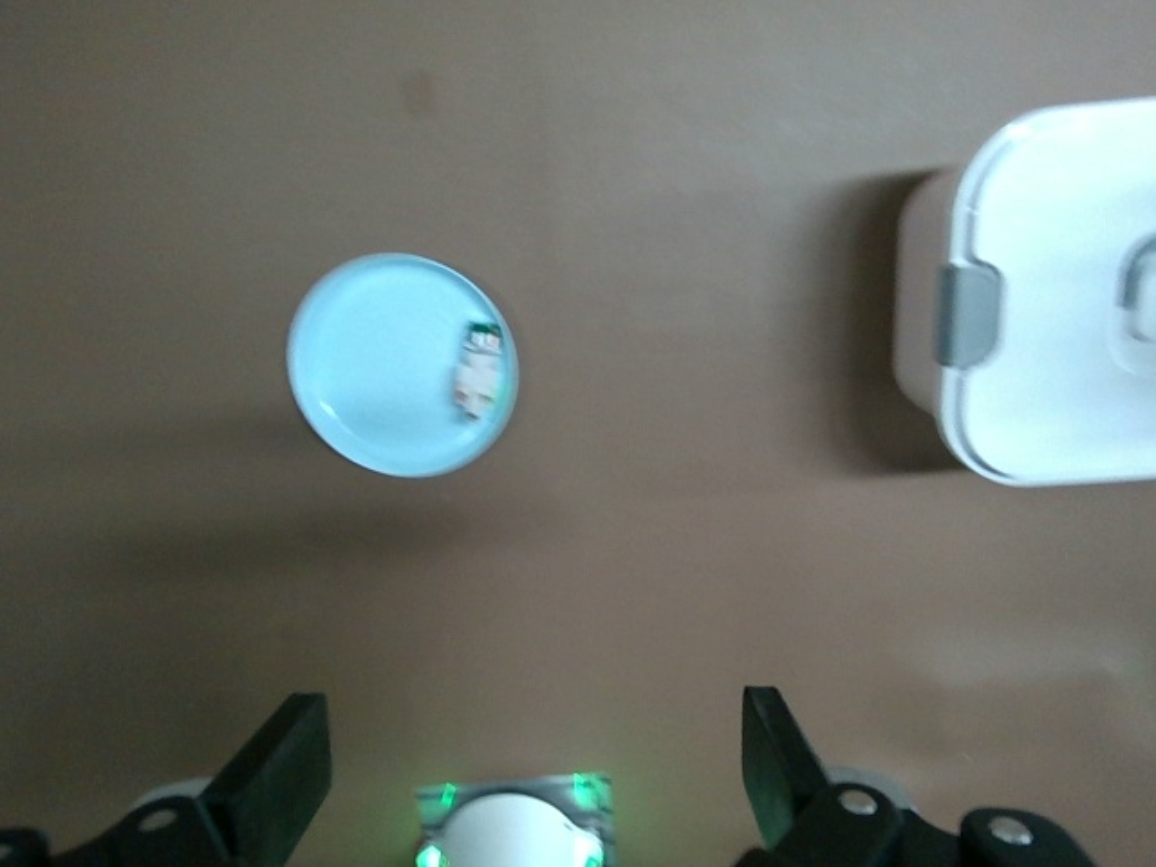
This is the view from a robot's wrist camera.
The plate width? Round it. Reply in plain English.
Looks like 19 cm.
